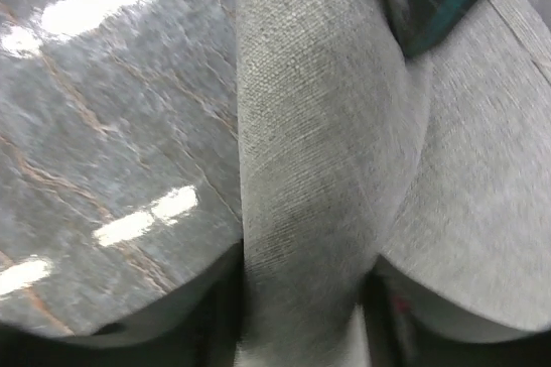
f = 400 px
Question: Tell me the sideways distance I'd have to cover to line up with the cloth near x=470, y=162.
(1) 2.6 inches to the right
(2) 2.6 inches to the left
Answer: (1) 2.6 inches to the right

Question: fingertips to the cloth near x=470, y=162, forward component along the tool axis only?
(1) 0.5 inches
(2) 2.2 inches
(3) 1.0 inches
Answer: (3) 1.0 inches

